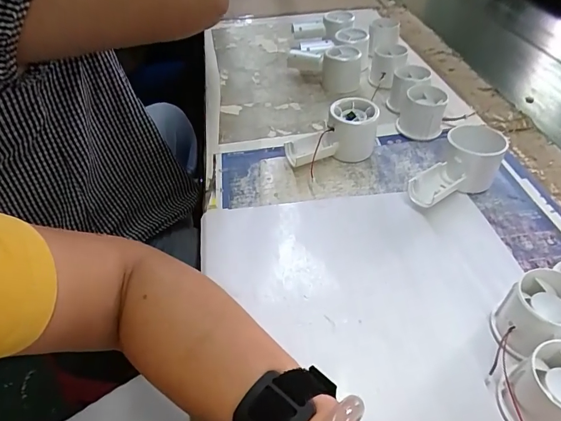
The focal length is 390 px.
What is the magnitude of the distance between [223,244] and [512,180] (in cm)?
33.3

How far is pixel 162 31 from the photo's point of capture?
1.501 ft

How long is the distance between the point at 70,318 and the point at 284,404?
0.144m

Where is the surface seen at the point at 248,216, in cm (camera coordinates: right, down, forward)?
(-3.5, 0.6, 42.0)

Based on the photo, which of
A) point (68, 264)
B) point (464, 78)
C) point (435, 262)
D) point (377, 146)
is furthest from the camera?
point (464, 78)

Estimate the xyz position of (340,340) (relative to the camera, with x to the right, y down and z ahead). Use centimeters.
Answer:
(4.9, 10.6, 32.1)

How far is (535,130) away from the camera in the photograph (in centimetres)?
51.9

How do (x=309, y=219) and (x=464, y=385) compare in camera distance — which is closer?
(x=464, y=385)

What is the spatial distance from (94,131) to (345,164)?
1.044 feet

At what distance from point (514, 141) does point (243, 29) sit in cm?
55.7

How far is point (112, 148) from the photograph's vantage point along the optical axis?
1.762 feet

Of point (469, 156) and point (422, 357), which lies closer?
point (422, 357)

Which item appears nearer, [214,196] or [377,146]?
[214,196]

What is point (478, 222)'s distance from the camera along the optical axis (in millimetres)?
403

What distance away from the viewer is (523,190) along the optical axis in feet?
1.436

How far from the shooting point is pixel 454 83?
0.622 metres

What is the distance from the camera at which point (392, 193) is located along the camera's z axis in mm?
445

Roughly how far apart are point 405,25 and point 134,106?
60.5 centimetres

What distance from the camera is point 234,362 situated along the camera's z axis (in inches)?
9.14

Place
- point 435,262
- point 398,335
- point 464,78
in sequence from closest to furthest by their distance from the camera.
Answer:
point 398,335 < point 435,262 < point 464,78

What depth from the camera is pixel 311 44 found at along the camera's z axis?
2.150 ft

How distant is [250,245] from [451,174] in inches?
9.00

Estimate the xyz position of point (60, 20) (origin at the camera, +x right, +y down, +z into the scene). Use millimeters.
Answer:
(-315, -273, 565)
